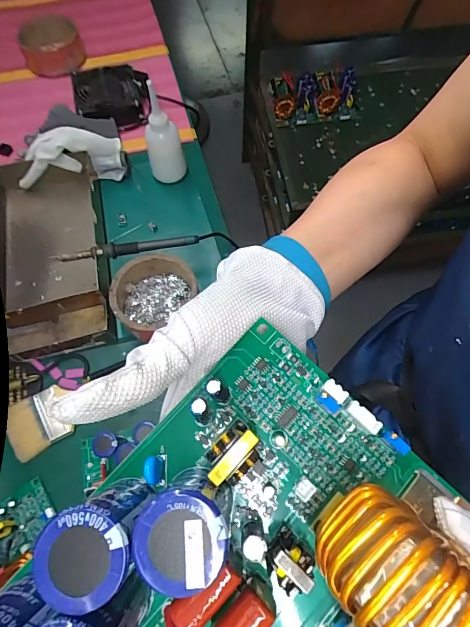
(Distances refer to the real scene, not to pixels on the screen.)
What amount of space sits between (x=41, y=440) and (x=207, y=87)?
2036 mm

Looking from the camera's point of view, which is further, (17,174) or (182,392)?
(17,174)

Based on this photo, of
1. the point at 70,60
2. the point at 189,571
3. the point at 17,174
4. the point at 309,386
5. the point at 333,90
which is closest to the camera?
the point at 189,571

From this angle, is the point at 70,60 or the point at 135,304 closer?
the point at 135,304

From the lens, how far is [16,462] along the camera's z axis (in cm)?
48.0

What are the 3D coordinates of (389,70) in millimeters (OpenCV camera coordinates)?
(516, -813, 1262)

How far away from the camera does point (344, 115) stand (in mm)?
1210

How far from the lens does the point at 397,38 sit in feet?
3.799

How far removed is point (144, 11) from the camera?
3.003ft

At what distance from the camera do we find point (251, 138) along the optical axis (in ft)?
4.630

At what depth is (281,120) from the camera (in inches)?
46.73

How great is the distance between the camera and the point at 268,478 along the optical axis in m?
0.165

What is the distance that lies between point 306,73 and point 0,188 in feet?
3.417

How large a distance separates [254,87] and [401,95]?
490 mm

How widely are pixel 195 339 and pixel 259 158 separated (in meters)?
1.505

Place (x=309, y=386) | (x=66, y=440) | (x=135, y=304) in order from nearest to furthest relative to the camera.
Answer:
(x=309, y=386)
(x=66, y=440)
(x=135, y=304)

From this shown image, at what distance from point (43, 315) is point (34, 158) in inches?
10.76

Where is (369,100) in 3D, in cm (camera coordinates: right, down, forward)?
(44.0, -69.6, 123.2)

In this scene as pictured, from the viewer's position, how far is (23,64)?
2.648ft

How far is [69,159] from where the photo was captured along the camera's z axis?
624 millimetres

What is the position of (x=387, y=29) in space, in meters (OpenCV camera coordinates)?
(0.472, -0.881, 1.170)

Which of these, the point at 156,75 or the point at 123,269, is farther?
the point at 156,75
